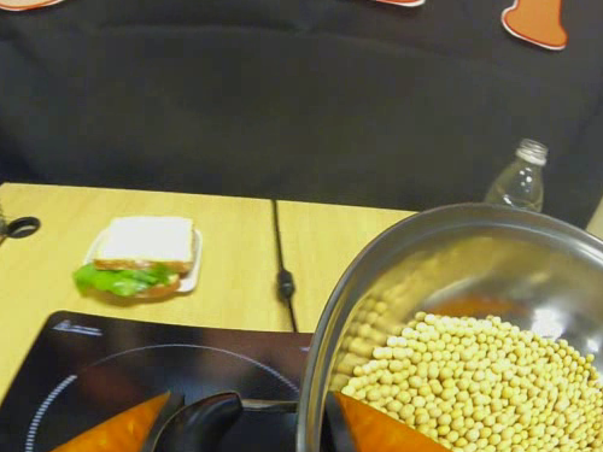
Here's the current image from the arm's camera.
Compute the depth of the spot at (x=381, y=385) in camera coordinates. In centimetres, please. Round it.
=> 17 cm
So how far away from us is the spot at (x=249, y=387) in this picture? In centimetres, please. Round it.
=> 27 cm
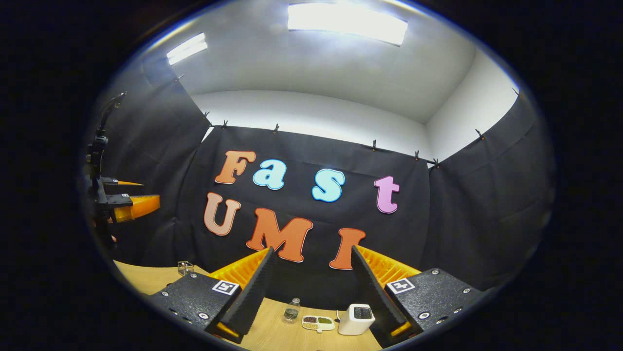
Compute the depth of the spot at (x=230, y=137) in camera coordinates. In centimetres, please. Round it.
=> 109 cm
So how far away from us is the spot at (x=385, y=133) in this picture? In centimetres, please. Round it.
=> 182 cm
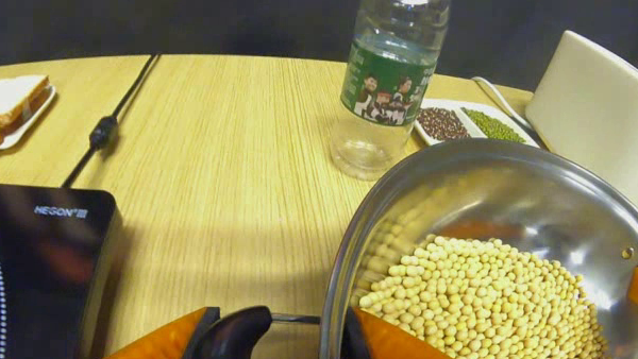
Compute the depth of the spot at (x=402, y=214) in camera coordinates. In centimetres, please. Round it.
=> 18 cm
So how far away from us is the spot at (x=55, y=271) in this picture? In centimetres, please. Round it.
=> 12 cm
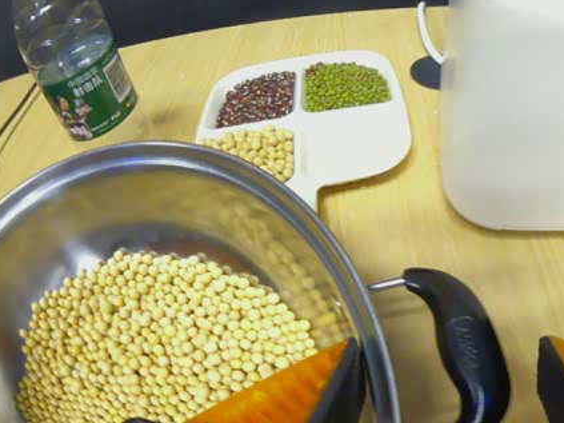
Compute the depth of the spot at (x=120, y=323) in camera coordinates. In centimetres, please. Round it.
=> 24 cm
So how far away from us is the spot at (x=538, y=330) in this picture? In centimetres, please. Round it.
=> 19 cm
